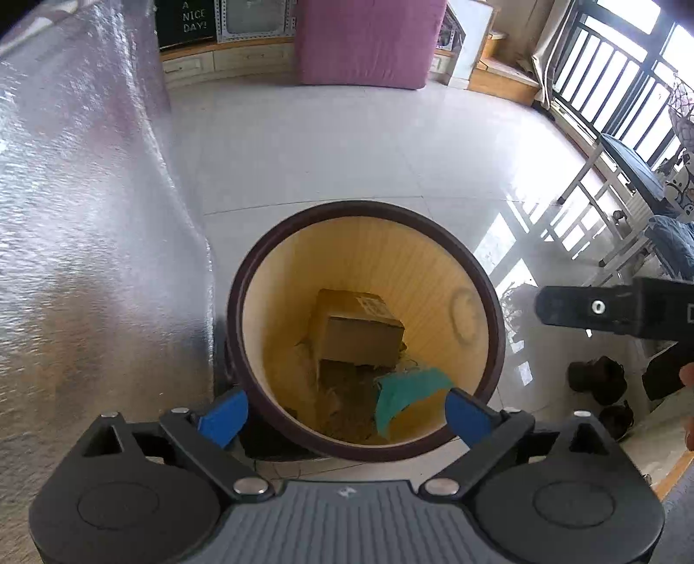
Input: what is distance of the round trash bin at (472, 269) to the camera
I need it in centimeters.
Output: 30.6 cm
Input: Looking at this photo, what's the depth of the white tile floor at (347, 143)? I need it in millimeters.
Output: 1174 mm
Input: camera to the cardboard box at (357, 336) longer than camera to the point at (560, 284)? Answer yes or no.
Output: No
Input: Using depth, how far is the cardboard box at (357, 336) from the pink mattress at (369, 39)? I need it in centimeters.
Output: 164.9 cm
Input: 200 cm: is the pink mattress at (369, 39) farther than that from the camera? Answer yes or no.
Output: No
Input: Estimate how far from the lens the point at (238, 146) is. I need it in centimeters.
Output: 110.4 cm
